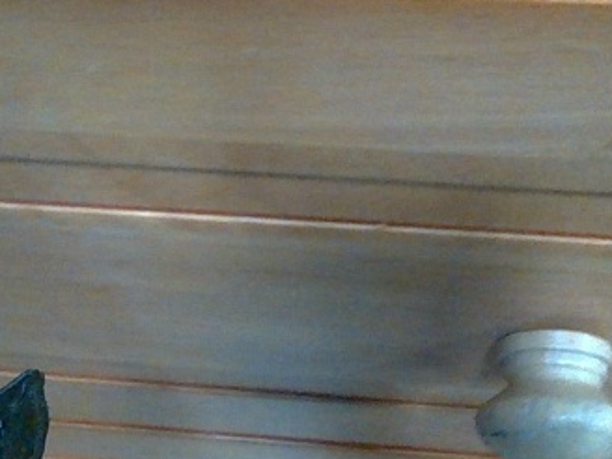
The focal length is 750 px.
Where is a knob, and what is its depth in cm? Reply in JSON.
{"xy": [555, 403], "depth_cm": 10.9}
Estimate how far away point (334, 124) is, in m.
0.082
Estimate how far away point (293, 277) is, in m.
0.110
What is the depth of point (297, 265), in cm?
10.7
